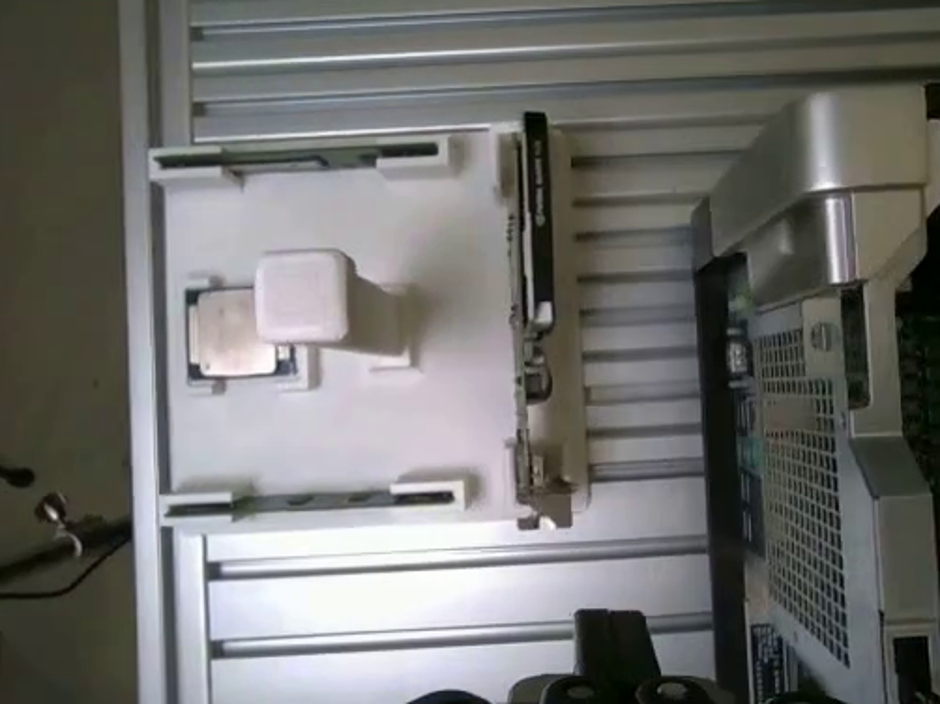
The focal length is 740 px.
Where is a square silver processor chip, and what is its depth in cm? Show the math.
Location: (225, 345)
Endpoints: (236, 288), (239, 376)
Apparent size = sqrt((239 - 236)^2 + (376 - 288)^2) = 88 px
Actual size: about 4.3 cm
Depth = focal length * actual size / apparent size = 740 * 4.3 / 88 = 36.2 cm
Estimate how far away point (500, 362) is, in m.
0.369
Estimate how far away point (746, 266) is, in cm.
32.2
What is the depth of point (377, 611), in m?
0.373
